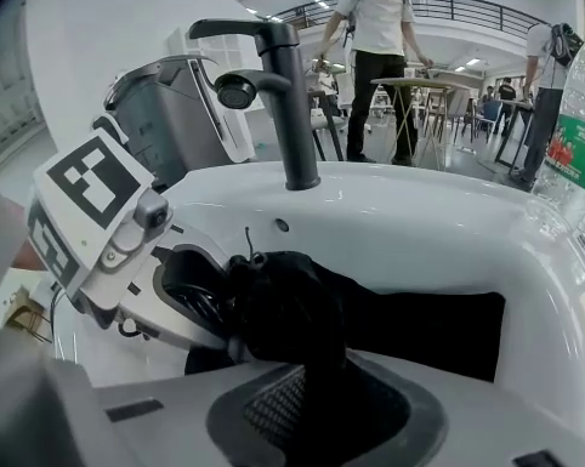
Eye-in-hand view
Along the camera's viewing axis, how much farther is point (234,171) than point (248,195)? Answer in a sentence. Point (234,171) sits deeper in the scene than point (248,195), by 8.4 centimetres.
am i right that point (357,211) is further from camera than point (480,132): nope
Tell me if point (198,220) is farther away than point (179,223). yep
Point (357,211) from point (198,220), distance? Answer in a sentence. The vector from point (357,211) to point (198,220) has a length of 26.4 centimetres.
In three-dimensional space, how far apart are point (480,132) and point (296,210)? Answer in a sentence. In the real scene, point (480,132) and point (296,210) are separated by 414.0 centimetres, point to point.
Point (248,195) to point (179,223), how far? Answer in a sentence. In the real scene, point (248,195) and point (179,223) are separated by 10.3 centimetres, point to point.
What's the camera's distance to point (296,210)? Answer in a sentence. In camera coordinates, point (296,210) has a depth of 20.5 centimetres.
